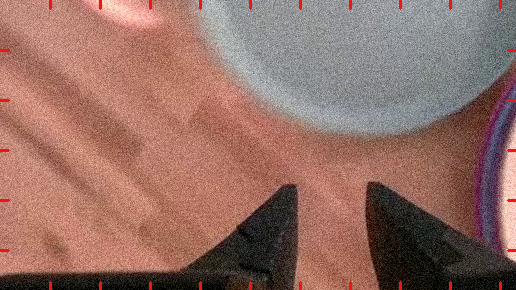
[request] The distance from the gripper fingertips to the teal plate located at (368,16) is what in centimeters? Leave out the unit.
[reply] 13.2
